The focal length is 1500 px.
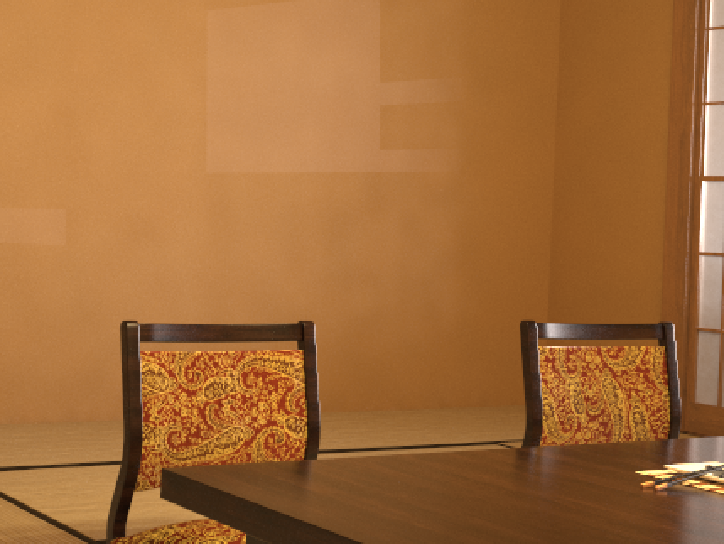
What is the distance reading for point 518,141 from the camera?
21.4ft

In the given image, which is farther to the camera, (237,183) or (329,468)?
(237,183)

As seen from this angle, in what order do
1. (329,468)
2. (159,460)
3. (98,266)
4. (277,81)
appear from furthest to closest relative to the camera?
(277,81), (98,266), (159,460), (329,468)

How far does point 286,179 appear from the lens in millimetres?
5864

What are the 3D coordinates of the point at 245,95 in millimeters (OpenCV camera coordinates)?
(-450, -681, 5739)

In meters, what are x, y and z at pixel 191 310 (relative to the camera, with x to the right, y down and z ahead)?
(-0.65, 0.14, 5.66)

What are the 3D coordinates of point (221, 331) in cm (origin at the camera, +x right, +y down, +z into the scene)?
(-31, 13, 334)

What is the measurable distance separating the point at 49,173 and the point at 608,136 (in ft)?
7.90

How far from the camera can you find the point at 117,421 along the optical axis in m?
5.47

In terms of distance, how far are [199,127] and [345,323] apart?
1.02 metres

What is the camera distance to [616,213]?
6.31 metres

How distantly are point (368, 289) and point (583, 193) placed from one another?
107 centimetres

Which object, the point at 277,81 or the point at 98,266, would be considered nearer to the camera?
the point at 98,266

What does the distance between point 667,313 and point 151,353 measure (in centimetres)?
330

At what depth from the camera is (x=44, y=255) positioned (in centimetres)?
531

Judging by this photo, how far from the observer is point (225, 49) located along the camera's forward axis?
568 cm

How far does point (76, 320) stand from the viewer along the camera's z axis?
17.7 feet

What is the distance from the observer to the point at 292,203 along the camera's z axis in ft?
19.3

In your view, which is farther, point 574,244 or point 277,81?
point 574,244

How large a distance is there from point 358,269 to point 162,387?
290cm

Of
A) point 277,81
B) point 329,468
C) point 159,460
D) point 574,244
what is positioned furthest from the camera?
point 574,244

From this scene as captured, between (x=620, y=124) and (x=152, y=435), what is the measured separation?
360 centimetres

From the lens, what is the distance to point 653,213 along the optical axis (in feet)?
20.1
